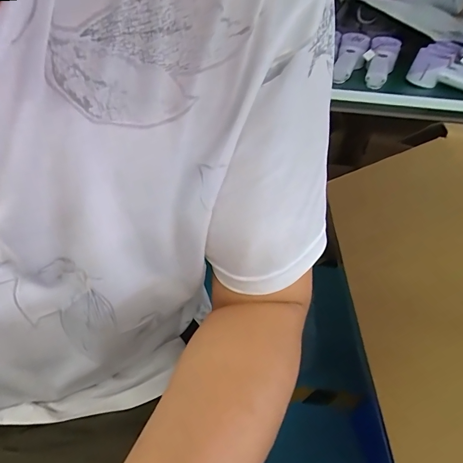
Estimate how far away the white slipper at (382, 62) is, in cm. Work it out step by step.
Opposite edges: (388, 36), (369, 88)
Actual size parallel to the image plane ≈ 11.8 cm
Size in the image = √((388 - 369)² + (88 - 36)²) = 55 px
Focal length ≈ 350 px
Depth = focal length × actual size / size in the image = 350 × 11.8 / 55 = 75.1 cm
